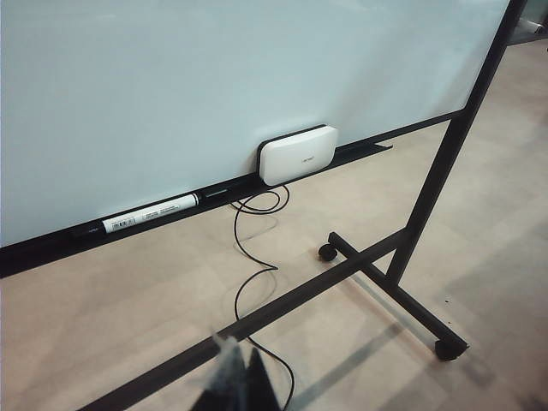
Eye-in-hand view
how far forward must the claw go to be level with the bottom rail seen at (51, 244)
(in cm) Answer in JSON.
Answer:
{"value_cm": 25.2}
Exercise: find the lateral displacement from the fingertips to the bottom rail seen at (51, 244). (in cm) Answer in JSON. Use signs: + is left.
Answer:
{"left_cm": 21.9}
